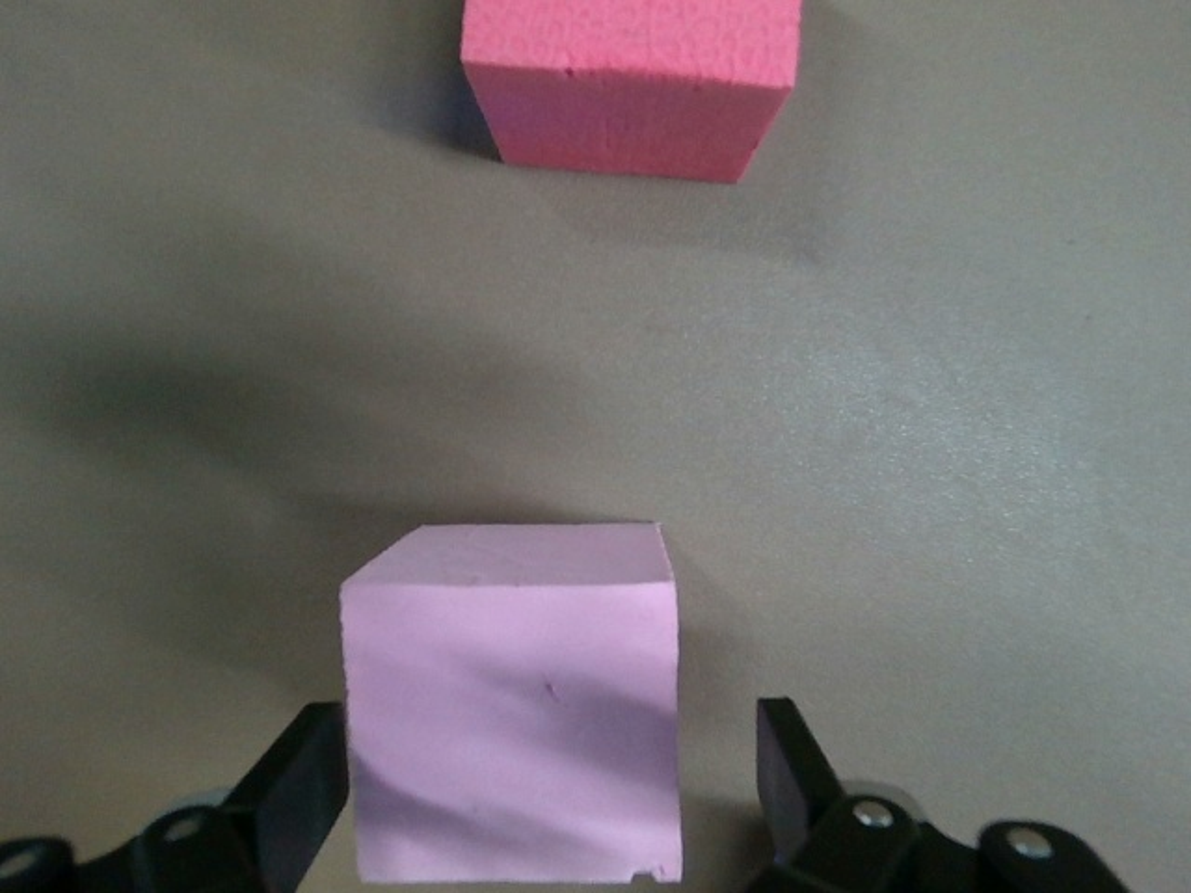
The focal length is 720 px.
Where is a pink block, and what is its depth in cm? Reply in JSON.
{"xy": [510, 652], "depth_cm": 12.8}
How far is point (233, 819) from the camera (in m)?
0.111
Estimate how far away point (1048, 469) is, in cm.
18.9
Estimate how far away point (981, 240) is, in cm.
18.4
